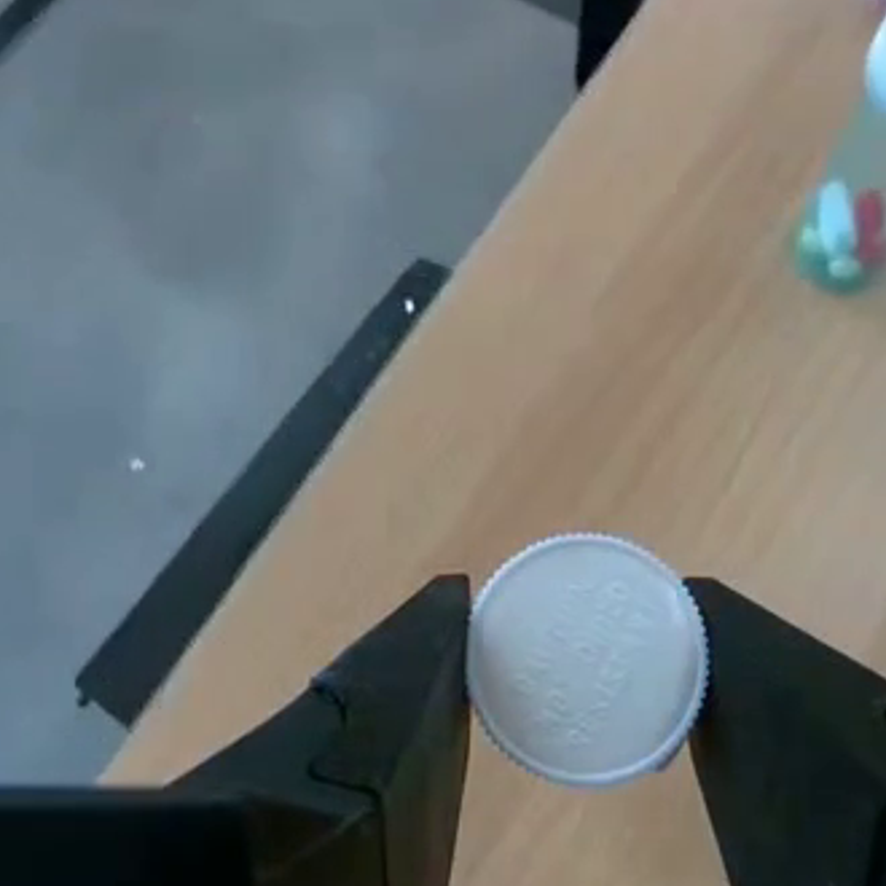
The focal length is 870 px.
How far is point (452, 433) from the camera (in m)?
0.184
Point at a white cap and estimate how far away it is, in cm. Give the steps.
Pixel: (586, 621)
Edges: (587, 535), (587, 785)
Size in pixels = 785 − 535 = 250 px
True size ≈ 2.6 cm
Distance from the camera = focal length × true size ÷ size in pixels = 870 × 2.6 ÷ 250 = 9.0 cm
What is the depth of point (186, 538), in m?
1.127
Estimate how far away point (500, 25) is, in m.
1.356
